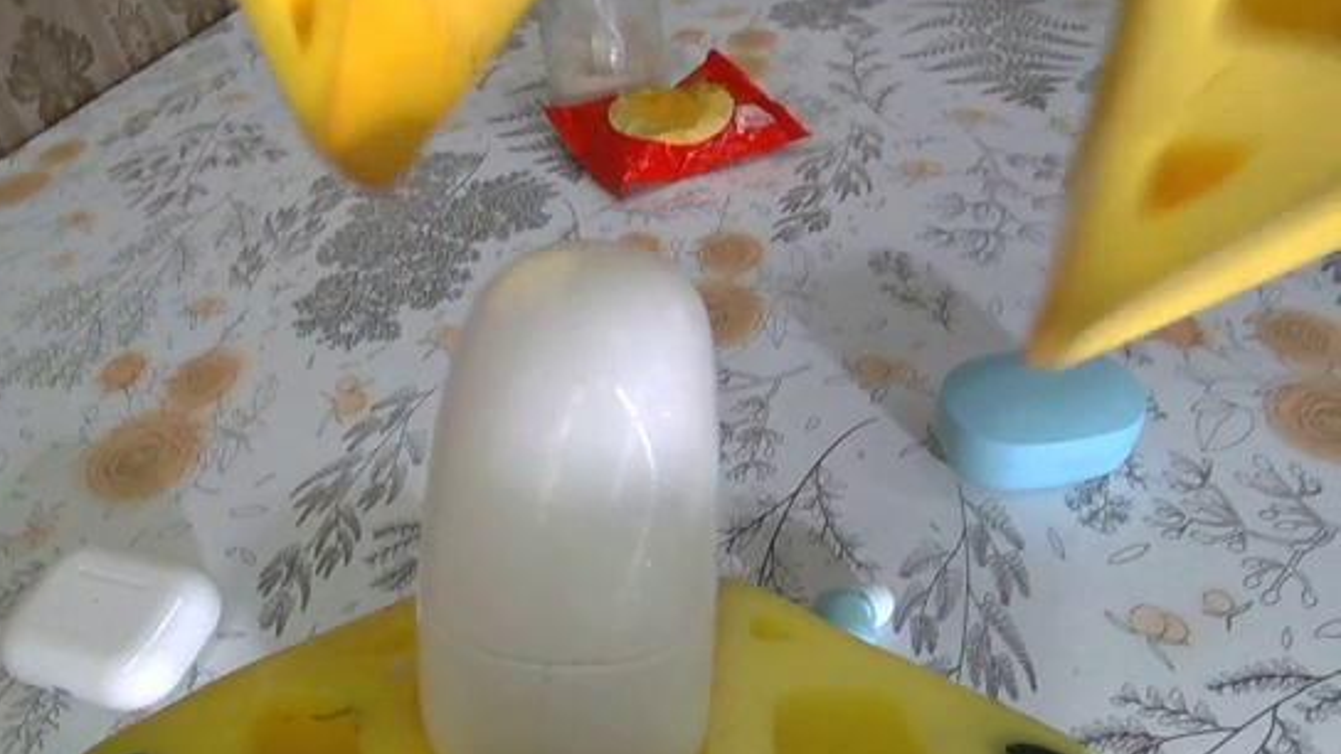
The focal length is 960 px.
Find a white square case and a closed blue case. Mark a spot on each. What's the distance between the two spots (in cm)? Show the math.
White square case: pixel (112, 624), depth ≈ 26.8 cm
Closed blue case: pixel (1039, 415), depth ≈ 28.1 cm
Difference across the image ≈ 27.3 cm
Depth difference = 28.1 - 26.8 = 1.3 cm
Total distance = sqrt(difference across the image^2 + depth difference^2) = sqrt(27.3^2 + 1.3^2) = 27.3 cm
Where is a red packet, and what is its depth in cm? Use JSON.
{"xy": [676, 119], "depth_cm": 45.8}
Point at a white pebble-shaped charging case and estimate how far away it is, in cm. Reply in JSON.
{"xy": [570, 540], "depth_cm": 5.6}
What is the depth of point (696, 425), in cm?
6.3
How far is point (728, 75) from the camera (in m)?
0.491
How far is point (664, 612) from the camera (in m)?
0.057
